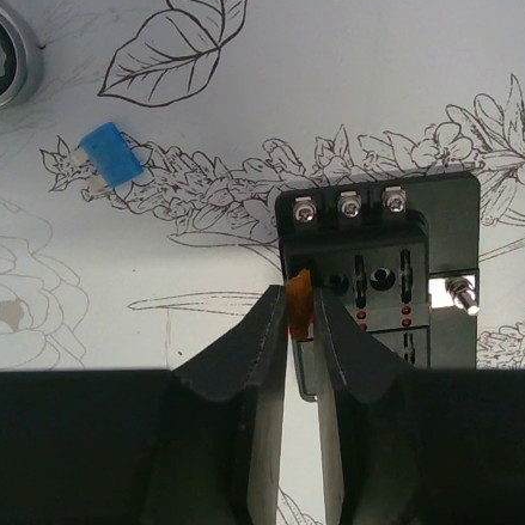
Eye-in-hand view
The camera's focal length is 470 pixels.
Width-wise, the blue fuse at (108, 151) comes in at 0.5 in.
